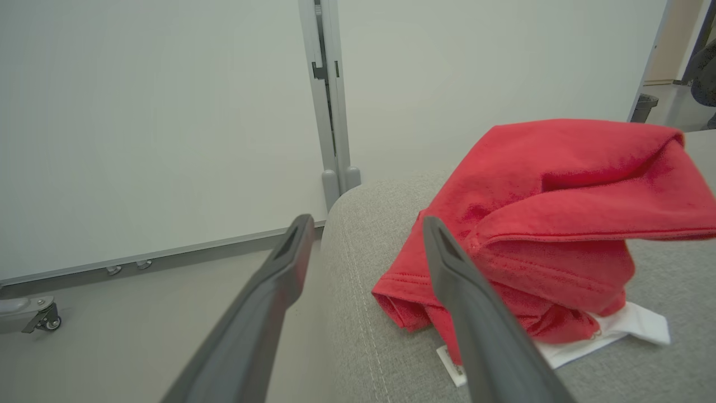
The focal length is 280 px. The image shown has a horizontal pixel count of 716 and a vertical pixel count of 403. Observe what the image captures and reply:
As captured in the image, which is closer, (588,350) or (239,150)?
(588,350)

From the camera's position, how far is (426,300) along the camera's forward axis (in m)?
0.17

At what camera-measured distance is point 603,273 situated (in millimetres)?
131

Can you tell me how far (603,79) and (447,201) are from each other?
3.222 feet

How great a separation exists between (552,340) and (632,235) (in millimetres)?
77

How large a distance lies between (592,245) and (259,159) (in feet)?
2.26

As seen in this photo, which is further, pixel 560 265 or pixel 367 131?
pixel 367 131

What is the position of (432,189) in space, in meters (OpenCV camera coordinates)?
(0.097, -0.015, 0.354)

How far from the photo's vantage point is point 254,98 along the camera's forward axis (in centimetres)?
63.3

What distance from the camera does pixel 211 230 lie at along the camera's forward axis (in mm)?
763

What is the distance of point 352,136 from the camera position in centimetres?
72.2

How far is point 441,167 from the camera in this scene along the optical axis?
41.8cm

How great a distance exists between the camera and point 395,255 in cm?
26.8

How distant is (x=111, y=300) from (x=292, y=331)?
0.54m

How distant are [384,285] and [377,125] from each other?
1.910ft

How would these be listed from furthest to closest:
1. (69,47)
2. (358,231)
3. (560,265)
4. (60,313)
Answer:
(60,313), (69,47), (358,231), (560,265)

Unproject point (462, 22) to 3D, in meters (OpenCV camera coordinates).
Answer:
(0.251, -0.429, 0.643)

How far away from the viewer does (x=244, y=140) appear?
0.67 m

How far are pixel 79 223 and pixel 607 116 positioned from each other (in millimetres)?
1558

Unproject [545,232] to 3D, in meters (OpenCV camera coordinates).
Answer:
(0.088, 0.014, 0.128)

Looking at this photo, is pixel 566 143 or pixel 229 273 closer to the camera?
pixel 566 143

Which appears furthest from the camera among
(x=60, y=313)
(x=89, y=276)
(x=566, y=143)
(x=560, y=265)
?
(x=89, y=276)

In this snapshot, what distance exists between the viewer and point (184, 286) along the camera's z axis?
0.74 meters
